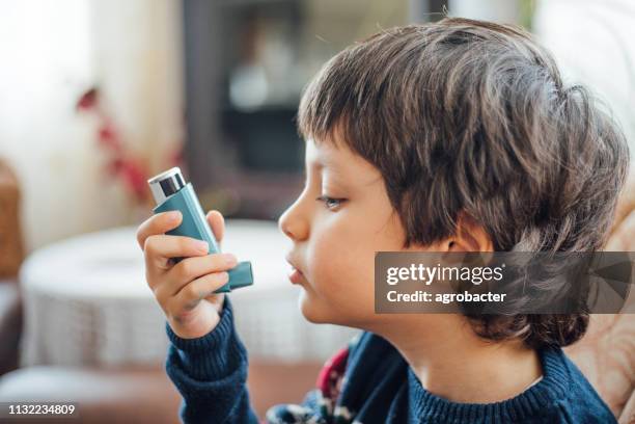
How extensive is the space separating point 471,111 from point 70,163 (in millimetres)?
1815

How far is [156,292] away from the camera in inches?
21.4

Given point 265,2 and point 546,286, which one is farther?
point 265,2

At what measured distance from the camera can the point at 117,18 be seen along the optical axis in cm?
219

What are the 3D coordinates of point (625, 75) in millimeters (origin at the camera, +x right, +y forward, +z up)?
(342, 787, 152)

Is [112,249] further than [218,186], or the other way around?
[218,186]

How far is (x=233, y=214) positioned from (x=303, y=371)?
1328 millimetres

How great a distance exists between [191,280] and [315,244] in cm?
10

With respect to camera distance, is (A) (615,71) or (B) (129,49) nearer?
(A) (615,71)

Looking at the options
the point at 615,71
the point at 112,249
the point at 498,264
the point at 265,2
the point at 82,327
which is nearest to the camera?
the point at 498,264

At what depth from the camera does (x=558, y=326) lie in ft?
1.77

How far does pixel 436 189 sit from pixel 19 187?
1.54 m

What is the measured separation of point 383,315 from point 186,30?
5.79 feet

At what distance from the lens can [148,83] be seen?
233 centimetres

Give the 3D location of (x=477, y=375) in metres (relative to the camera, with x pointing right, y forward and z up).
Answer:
(0.12, 0.54, -0.12)

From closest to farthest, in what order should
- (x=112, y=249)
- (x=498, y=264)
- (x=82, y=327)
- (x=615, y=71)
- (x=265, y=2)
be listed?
(x=498, y=264) → (x=615, y=71) → (x=82, y=327) → (x=112, y=249) → (x=265, y=2)

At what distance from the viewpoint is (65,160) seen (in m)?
2.07

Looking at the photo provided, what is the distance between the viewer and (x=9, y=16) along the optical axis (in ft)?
5.96

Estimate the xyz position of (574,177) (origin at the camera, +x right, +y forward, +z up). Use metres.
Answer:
(0.18, 0.49, 0.02)

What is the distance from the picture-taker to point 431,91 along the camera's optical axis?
48cm

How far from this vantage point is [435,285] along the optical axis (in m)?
0.52

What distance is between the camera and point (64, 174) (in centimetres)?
207

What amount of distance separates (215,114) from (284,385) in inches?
55.7
